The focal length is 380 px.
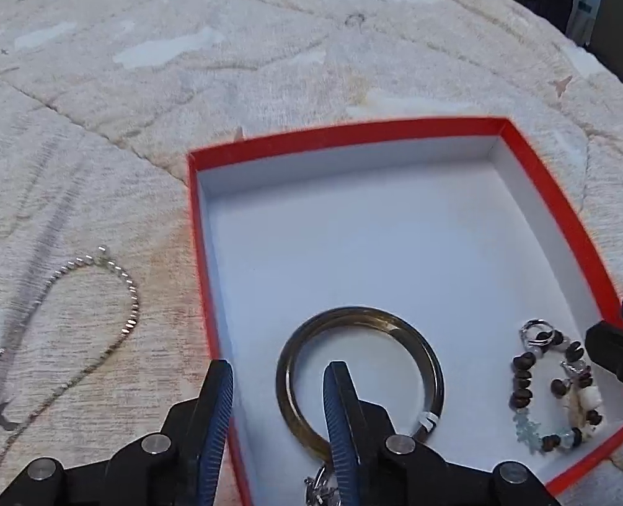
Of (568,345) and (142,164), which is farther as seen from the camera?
(142,164)

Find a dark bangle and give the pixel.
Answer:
(418, 347)

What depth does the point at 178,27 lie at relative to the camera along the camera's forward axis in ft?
1.216

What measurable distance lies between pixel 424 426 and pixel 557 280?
0.438 feet

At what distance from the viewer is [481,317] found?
0.624 feet

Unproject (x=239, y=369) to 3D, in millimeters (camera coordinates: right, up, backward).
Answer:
(-32, -53, -166)

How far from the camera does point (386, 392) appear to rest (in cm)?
16.6

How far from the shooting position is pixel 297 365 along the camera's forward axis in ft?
0.555

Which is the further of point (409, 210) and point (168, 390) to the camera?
point (409, 210)

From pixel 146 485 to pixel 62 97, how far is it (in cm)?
37.1

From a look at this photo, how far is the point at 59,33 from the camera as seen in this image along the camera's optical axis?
394 mm

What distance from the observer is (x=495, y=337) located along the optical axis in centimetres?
18.4

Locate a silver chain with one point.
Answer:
(133,306)

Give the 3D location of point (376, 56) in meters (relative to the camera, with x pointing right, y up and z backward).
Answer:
(0.067, 0.192, -0.335)

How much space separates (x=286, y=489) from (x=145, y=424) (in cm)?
6.9

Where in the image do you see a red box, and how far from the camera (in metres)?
[542, 177], 0.206 metres

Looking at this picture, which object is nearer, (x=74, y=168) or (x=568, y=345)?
(x=568, y=345)

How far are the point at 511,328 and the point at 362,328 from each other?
0.086 metres

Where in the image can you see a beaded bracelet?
(553, 398)

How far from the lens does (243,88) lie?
29.1cm

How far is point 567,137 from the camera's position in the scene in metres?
0.283
